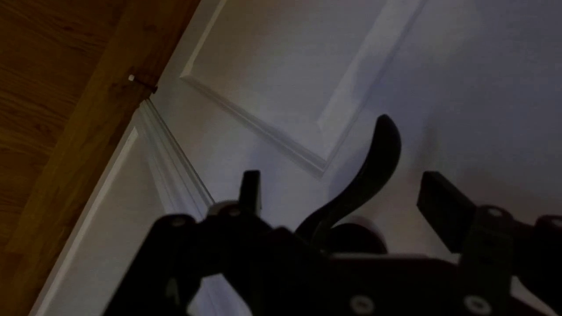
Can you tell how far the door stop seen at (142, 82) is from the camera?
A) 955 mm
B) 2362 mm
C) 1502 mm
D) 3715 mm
A
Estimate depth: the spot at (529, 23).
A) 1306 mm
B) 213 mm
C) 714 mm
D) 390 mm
B
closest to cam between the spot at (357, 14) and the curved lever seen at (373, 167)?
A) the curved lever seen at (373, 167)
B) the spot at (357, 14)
A
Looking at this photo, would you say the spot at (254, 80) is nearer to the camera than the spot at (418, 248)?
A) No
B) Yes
A
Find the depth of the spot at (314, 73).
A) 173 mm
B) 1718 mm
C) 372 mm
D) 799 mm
C
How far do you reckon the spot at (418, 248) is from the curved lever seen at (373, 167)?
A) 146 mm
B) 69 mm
B
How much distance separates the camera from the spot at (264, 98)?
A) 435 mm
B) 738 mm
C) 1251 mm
A
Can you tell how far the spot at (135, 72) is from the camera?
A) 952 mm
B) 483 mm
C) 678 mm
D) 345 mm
A
